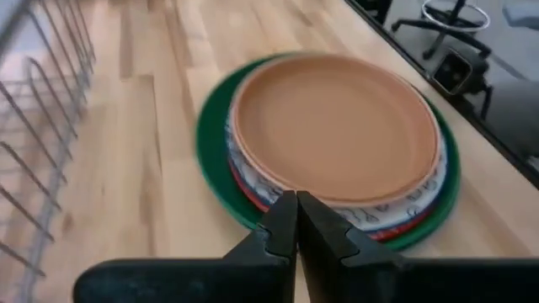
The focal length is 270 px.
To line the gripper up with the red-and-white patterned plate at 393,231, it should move 3.3 inches to the right and 2.8 inches down.
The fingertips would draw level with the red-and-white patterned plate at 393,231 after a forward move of 3.1 inches.
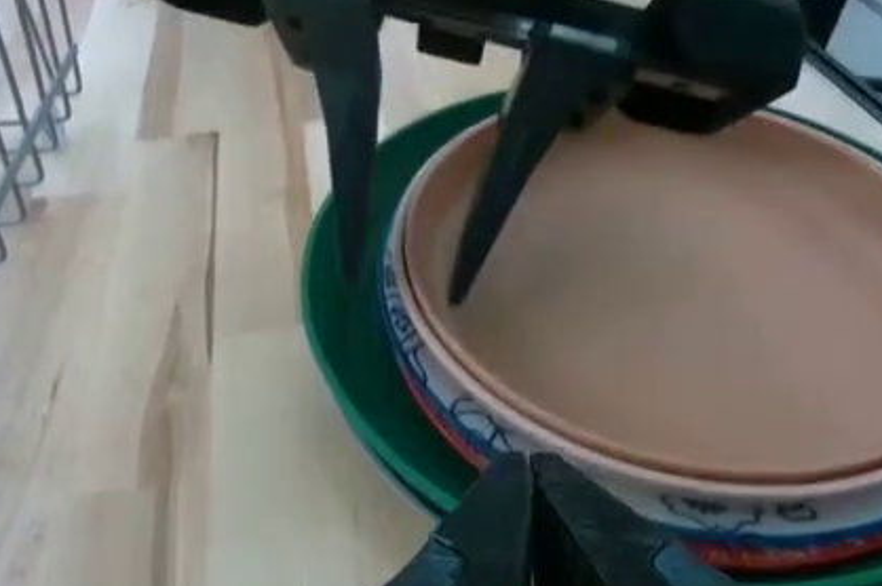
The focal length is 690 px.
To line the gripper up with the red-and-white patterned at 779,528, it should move 2.6 inches to the right and 1.6 inches down.
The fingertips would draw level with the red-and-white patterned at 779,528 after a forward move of 1.9 inches.
